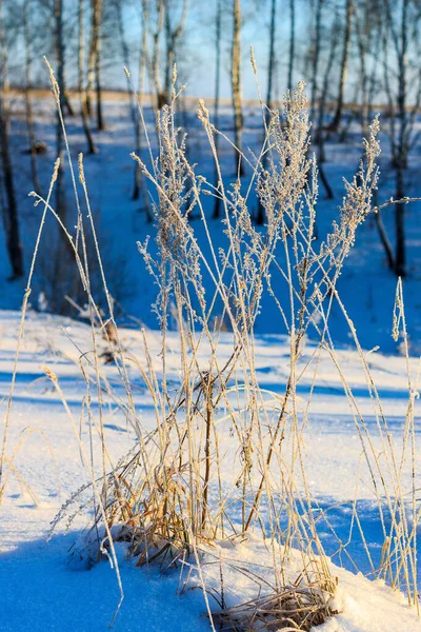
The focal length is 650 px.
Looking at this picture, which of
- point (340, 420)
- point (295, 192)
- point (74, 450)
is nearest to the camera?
point (295, 192)

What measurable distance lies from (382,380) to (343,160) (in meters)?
15.3

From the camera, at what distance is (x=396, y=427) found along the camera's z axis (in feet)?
9.84

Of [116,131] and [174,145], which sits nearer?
[174,145]

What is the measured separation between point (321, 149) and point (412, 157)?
12.6ft

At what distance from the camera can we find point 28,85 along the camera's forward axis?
16.1m

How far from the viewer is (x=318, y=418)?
303 cm

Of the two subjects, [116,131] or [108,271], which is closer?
[108,271]

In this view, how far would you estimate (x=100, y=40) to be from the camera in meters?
21.8

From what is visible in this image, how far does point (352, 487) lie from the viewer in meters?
2.09

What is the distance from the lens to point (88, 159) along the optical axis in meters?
20.6

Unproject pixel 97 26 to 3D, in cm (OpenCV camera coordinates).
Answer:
(-299, -763, 1725)

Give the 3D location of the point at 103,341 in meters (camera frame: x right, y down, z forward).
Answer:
(-0.85, 0.21, 5.23)

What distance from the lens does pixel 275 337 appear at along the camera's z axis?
250 inches

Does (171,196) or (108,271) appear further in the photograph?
(108,271)

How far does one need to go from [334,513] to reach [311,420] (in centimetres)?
113

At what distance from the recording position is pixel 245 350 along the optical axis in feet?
4.44

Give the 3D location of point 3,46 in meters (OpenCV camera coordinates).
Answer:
(-4.28, -5.56, 13.52)

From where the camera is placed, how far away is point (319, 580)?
123cm

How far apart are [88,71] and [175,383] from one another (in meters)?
17.5

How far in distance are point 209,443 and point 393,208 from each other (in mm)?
15193

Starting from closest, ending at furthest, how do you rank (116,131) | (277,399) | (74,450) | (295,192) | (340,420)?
(295,192), (277,399), (74,450), (340,420), (116,131)

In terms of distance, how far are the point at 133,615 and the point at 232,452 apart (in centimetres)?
130
